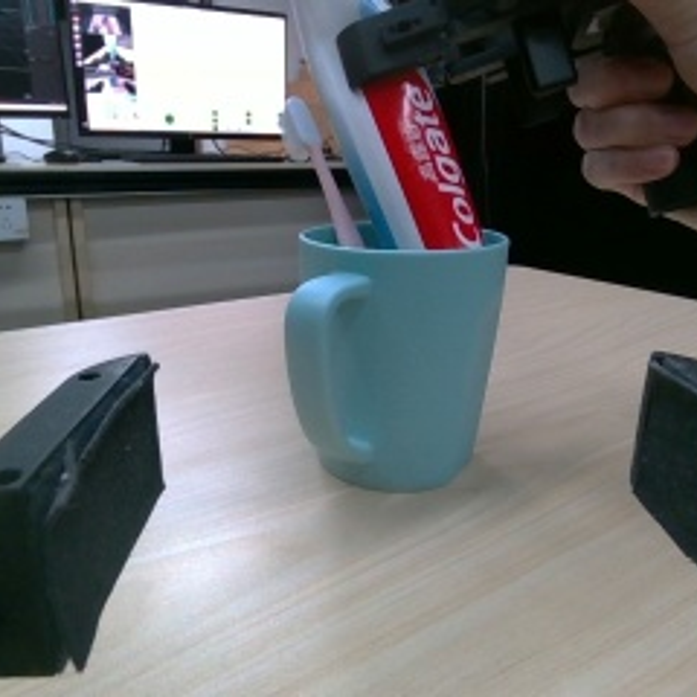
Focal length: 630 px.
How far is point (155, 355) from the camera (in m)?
0.43
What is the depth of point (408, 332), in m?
0.23
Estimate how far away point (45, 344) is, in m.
0.45
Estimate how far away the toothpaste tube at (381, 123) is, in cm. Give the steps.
Real size ≈ 4.1 cm
Endpoints: (338, 138), (438, 105)
Size in pixels = √((438 - 338)² + (138 - 105)²) = 105 px
Distance from the camera = focal length × real size / size in pixels = 630 × 4.1 / 105 = 24.6 cm
